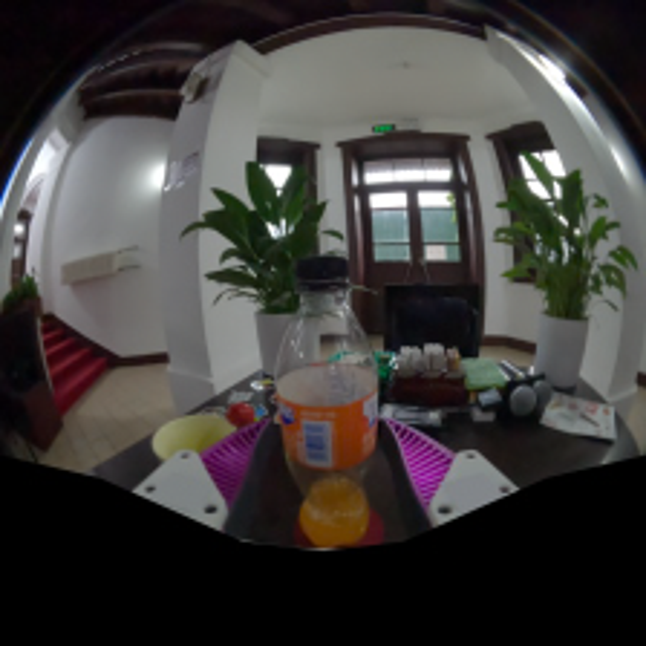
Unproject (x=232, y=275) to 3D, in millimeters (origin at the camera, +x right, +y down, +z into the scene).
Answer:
(-212, -106, 543)

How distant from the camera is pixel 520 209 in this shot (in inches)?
16.97

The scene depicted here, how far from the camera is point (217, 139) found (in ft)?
3.478

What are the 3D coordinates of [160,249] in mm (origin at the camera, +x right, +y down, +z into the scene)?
(-978, -428, 1217)

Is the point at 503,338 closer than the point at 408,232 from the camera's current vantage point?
Yes

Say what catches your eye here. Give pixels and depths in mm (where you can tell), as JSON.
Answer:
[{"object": "red staircase", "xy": [64, 353]}, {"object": "clear bottle", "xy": [327, 385]}, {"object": "dark-framed glazed door", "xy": [408, 209], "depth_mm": 3152}, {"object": "dark glossy table", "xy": [275, 497], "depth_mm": 230}, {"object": "yellow-green bowl", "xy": [191, 434], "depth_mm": 235}]

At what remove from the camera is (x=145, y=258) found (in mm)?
2415

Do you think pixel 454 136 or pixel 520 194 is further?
pixel 454 136

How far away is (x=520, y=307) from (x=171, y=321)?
356.2 centimetres

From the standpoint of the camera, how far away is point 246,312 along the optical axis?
1.447 metres

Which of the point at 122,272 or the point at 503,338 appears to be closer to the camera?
the point at 122,272

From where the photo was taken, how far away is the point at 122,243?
7.153 ft

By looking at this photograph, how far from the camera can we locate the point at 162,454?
17.4 cm

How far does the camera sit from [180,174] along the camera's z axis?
3.579 feet

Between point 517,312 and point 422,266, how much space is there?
147.6cm

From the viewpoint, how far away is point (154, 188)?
7.529 feet

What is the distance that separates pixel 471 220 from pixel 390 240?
1.195 meters

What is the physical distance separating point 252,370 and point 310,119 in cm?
344.7
